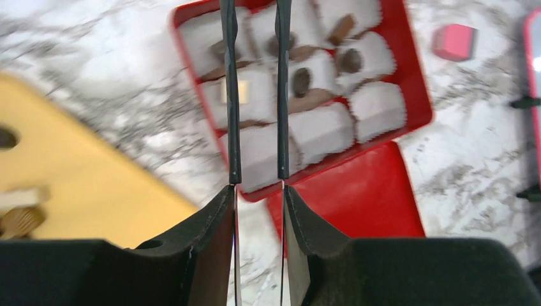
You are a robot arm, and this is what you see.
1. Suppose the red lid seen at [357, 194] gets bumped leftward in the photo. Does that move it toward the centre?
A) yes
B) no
A
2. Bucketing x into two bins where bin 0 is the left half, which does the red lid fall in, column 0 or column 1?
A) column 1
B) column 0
A
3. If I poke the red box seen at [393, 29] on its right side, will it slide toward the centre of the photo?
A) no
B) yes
B
